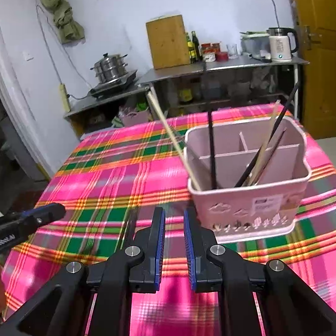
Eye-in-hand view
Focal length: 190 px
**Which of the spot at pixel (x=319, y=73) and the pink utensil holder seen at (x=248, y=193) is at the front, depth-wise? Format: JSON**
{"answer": "pink utensil holder seen at (x=248, y=193)"}

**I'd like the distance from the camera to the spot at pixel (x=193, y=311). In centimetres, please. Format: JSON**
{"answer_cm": 19}

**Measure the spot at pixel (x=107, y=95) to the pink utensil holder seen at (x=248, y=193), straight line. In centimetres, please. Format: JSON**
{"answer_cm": 133}

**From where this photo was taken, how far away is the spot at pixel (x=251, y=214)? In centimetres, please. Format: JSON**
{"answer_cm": 22}

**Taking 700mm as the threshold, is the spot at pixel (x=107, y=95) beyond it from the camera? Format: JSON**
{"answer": true}

